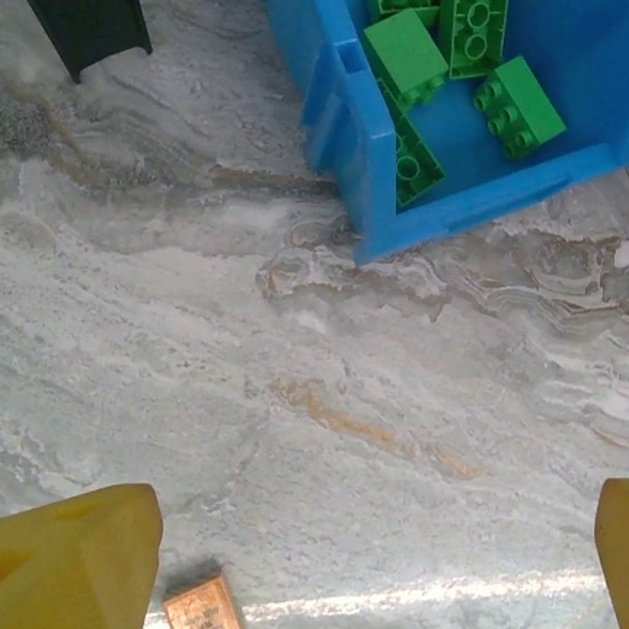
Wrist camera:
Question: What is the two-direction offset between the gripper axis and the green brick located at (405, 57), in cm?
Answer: The gripper should go 1.5 centimeters right and 5.7 centimeters up.

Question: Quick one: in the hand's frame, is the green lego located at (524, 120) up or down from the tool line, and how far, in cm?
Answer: The up/down offset of the green lego located at (524, 120) from the tool axis, in the tool frame, is 2.6 centimeters up.

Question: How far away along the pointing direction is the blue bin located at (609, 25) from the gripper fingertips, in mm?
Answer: That'd be 227 millimeters.

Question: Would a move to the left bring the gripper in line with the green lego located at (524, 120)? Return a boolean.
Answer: false

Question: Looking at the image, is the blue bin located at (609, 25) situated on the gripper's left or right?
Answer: Right!

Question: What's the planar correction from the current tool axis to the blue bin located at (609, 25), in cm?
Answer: The alignment correction needed for the blue bin located at (609, 25) in the tool frame is 10.9 centimeters right and 7.3 centimeters up.

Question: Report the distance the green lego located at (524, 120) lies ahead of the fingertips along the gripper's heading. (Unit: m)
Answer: Approximately 0.252 meters.

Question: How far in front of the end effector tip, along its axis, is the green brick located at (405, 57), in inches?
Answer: Something like 10.0 inches.

